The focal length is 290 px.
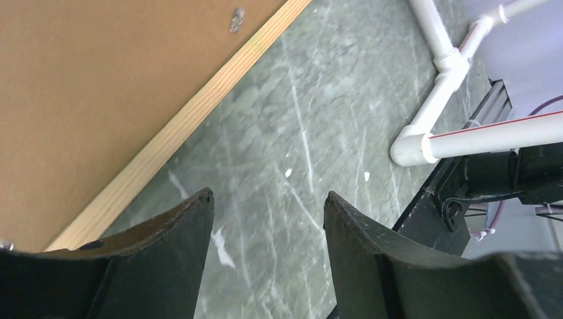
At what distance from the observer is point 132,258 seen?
6.7 cm

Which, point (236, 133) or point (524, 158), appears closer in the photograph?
point (236, 133)

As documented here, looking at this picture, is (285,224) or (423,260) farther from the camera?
(285,224)

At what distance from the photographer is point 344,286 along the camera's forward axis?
0.334 feet

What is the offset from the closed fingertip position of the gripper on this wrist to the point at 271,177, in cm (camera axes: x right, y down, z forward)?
(-0.1, -0.4, 9.5)

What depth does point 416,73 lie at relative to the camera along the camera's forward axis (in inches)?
15.61

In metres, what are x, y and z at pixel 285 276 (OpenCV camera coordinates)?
(0.004, 0.097, 0.243)

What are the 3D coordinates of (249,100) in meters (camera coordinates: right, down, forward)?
(-0.026, -0.051, 0.238)

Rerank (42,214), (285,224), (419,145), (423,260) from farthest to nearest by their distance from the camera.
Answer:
(419,145)
(285,224)
(42,214)
(423,260)

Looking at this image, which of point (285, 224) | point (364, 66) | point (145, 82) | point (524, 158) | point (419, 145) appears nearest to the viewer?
point (145, 82)

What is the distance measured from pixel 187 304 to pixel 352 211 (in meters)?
0.071

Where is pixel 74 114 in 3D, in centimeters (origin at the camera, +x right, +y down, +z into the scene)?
(-11.6, -2.6, 15.9)

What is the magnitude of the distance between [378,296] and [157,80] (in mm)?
179

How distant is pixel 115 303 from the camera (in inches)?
2.41

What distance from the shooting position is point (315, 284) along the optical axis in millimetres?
260

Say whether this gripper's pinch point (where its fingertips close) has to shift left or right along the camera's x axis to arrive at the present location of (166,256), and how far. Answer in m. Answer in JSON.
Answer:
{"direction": "left", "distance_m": 0.029}

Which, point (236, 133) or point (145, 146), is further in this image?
point (236, 133)

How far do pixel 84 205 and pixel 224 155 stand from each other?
0.314 ft

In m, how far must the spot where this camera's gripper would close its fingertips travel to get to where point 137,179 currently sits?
0.080

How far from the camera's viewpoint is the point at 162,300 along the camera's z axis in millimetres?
85

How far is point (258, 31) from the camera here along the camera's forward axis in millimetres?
227

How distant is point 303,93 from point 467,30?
43.9 cm

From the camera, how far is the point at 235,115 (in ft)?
0.753

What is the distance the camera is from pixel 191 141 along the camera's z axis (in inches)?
8.17

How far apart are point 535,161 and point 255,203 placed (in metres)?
0.350

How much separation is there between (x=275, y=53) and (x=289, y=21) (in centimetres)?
2.9

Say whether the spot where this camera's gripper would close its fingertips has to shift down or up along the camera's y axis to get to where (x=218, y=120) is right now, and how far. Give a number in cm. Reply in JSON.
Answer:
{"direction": "up", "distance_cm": 4.9}
